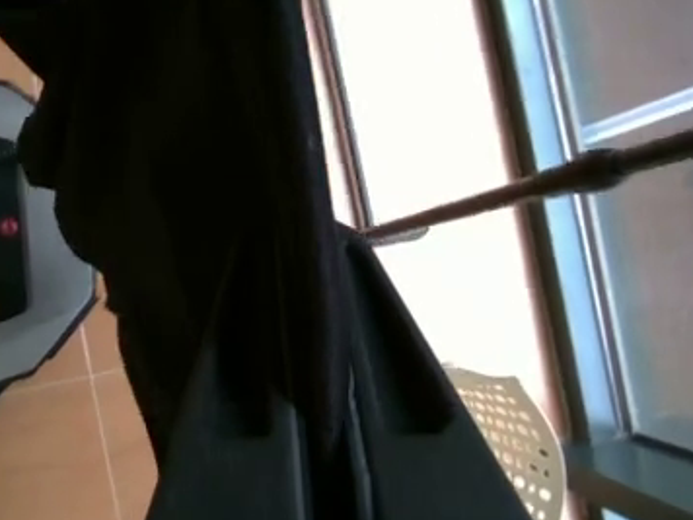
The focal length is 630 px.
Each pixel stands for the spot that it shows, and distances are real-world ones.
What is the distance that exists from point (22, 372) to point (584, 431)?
1098mm

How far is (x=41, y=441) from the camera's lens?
44.16 inches

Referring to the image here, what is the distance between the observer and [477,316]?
4.312 feet

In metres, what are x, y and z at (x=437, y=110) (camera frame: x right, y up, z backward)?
(0.176, 0.298, -1.295)

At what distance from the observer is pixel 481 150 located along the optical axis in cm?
131.7

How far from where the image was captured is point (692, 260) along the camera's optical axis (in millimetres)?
1247

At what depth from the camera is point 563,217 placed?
1357 millimetres

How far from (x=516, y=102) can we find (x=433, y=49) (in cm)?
20.0

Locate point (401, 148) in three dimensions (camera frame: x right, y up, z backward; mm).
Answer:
(106, 219, -1275)

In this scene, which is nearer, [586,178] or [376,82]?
[586,178]

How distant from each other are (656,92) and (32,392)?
128.4 centimetres

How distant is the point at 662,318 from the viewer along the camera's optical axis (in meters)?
1.317

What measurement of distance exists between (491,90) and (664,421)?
73.8 cm

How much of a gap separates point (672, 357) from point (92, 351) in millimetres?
1112

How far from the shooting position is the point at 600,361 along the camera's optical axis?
54.36 inches

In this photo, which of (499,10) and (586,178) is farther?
(499,10)

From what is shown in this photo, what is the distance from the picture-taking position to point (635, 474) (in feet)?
4.002

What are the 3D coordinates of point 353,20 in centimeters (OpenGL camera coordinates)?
(1.1, 47.1, -125.7)

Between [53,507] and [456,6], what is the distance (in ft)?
4.141

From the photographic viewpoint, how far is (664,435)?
1338 millimetres

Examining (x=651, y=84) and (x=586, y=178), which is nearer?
(x=586, y=178)
